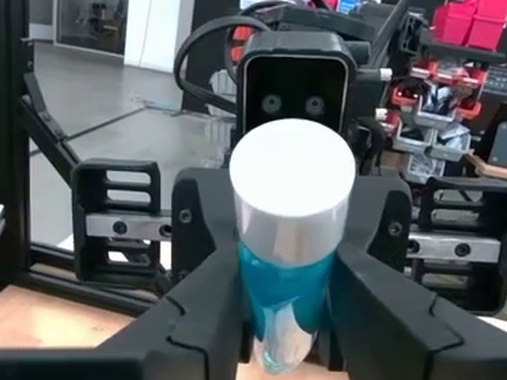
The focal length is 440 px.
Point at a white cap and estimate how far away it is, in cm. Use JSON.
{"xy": [291, 156], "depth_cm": 8.0}
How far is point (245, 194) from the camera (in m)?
0.08
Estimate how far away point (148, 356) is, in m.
0.04
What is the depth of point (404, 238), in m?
0.16
